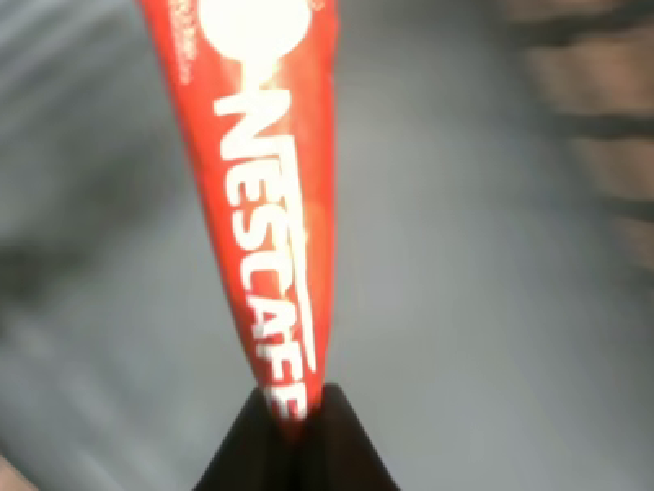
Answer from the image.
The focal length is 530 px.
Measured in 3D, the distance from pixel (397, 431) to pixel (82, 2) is 18.2 centimetres.
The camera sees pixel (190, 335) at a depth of 18.3 centimetres.
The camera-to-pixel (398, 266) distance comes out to 18.8 centimetres.
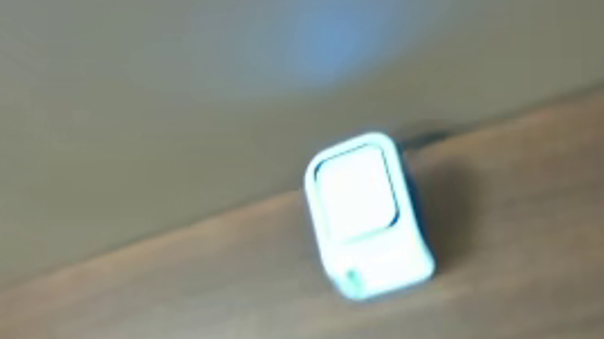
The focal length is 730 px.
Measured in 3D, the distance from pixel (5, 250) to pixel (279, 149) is 37.8 centimetres.
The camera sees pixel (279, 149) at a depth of 74.7 centimetres.
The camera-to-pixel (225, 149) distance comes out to 74.5 centimetres.
